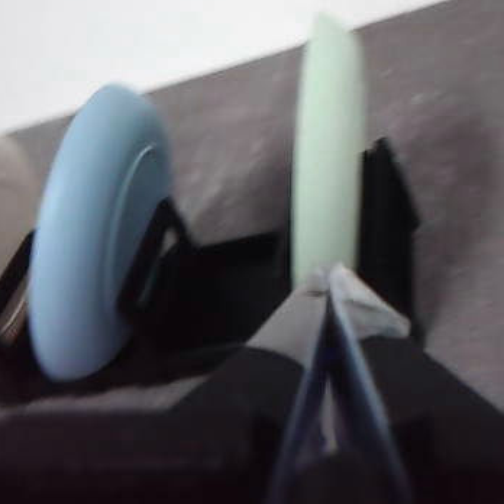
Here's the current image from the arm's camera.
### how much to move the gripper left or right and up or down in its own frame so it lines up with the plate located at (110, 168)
left 12.5cm, then down 6.7cm

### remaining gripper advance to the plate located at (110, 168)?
about 23.2cm

